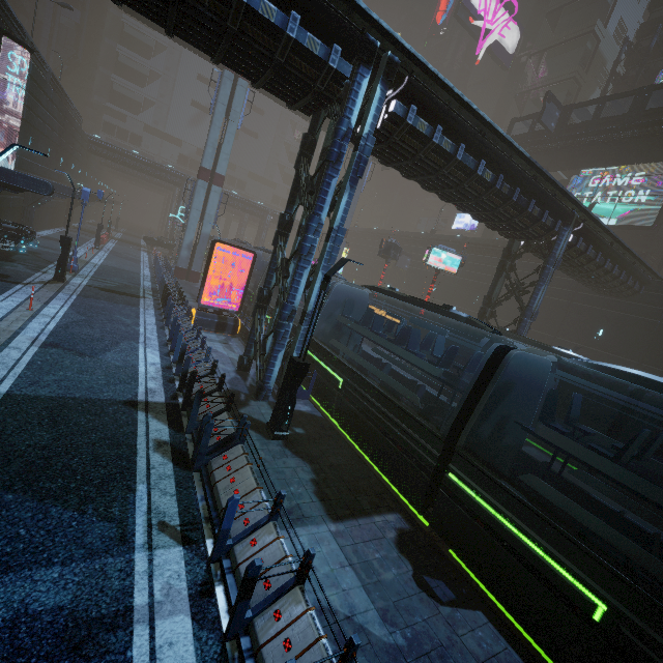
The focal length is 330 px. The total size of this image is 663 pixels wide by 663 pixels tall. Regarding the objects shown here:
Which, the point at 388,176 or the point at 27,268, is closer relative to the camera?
the point at 27,268

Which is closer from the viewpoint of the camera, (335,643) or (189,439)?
(335,643)

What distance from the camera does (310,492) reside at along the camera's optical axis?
8.04 meters

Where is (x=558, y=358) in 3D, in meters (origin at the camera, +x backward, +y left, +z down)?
(-28.25, -19.38, 2.34)

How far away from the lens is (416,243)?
150 feet

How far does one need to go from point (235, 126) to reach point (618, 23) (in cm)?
5956

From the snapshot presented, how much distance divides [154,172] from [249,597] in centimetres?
5832

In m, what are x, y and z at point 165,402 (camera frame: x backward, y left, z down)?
(-9.84, 4.94, 2.11)

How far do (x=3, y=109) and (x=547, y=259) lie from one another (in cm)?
3153

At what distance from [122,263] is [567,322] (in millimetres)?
39251

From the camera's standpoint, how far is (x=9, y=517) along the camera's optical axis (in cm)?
520

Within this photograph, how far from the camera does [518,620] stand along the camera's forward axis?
638cm

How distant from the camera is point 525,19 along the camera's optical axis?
180ft

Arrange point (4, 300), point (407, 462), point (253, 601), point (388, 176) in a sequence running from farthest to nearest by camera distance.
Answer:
1. point (388, 176)
2. point (4, 300)
3. point (407, 462)
4. point (253, 601)

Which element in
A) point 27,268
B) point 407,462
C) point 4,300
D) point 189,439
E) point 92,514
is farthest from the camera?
point 27,268

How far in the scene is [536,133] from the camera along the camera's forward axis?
1350 inches

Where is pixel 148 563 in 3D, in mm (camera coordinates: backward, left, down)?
(-5211, 2874, 3640)

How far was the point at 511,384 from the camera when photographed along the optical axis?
311 inches

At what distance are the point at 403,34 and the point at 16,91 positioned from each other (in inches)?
3416

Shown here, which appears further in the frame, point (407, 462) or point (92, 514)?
point (407, 462)

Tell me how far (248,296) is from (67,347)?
1243 centimetres

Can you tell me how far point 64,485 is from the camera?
6.07 meters

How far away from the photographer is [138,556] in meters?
5.25
